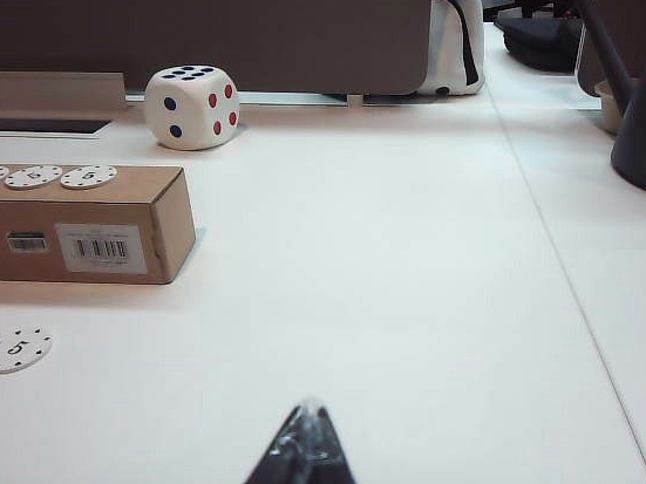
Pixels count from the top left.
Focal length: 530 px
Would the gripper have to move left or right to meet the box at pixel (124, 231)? left
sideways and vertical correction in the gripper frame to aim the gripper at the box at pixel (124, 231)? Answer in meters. left: 0.161 meters, down: 0.132 meters
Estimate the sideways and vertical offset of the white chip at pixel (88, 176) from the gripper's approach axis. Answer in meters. left: 0.199 meters, down: 0.111 meters
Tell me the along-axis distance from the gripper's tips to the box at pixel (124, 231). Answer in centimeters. 24.3 centimeters
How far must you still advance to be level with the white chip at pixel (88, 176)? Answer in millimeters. 283 millimeters
